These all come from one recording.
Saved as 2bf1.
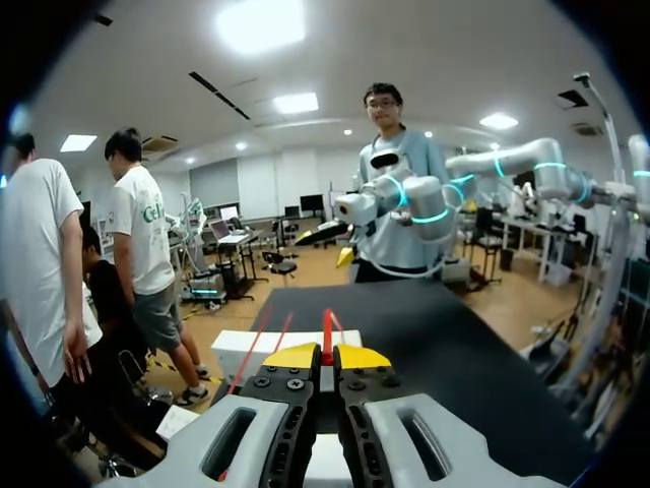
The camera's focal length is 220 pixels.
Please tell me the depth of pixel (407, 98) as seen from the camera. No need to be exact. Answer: 8 ft.
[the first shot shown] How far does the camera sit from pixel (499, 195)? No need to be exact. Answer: 13 ft.
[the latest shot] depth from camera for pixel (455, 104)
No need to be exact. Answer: 8 ft.
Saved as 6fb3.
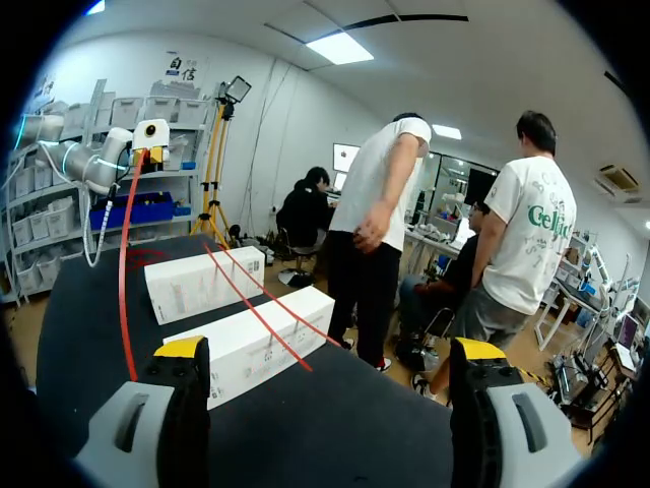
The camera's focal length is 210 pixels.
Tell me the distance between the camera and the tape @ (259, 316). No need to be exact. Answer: 1 ft.
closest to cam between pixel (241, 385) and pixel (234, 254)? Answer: Pixel (241, 385).
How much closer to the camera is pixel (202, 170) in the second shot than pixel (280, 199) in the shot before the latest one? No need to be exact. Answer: 10 ft.
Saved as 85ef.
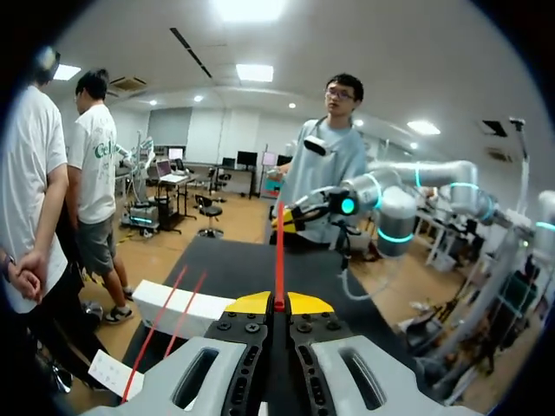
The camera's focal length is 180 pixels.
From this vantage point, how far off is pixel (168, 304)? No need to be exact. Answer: 1 ft.
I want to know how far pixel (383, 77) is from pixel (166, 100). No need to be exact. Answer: 15 ft.
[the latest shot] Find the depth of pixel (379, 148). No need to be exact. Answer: 14 ft.
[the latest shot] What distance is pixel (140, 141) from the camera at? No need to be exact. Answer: 7 ft.
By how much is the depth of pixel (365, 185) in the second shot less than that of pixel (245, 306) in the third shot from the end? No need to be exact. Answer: 5 ft.
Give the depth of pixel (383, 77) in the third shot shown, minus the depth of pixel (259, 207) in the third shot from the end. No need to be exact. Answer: -10 ft.
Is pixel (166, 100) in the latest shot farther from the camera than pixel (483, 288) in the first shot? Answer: Yes.
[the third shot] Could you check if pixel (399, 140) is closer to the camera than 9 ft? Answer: No.
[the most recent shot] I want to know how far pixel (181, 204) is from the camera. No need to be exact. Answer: 11 ft.
